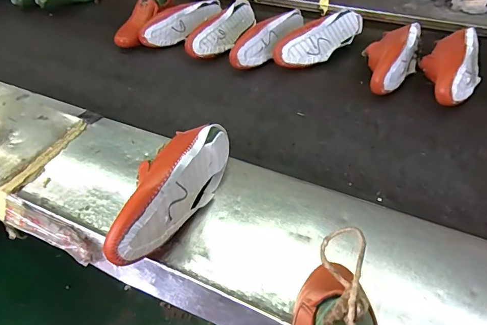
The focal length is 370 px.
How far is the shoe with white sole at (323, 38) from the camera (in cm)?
91.1
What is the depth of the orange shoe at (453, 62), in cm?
79.7
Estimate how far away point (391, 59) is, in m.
0.789
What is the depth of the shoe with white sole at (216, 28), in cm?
99.2
